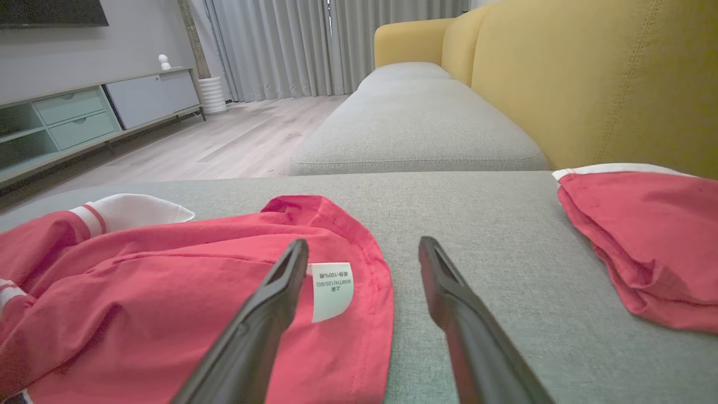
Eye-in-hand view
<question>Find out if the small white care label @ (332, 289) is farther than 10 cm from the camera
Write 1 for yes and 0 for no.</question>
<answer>1</answer>
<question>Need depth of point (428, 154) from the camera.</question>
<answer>54.3 cm</answer>
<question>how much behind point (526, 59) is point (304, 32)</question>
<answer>244.8 cm</answer>
